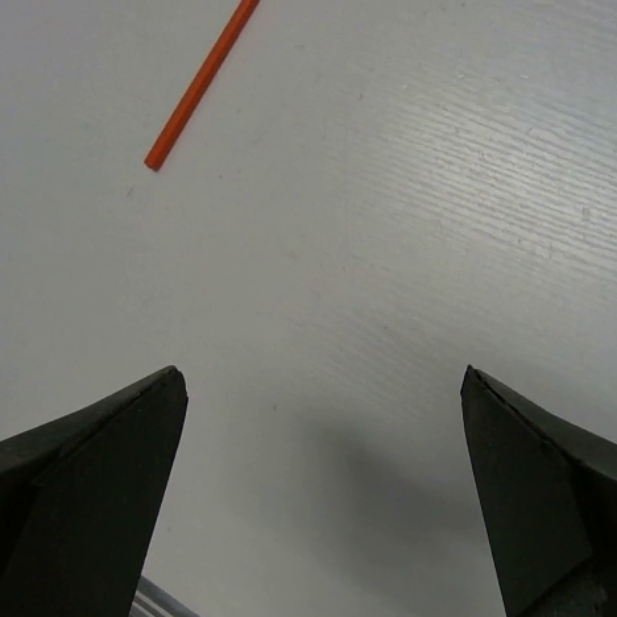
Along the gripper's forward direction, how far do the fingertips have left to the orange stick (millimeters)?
Approximately 174 millimetres

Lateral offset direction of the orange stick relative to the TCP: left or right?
Left

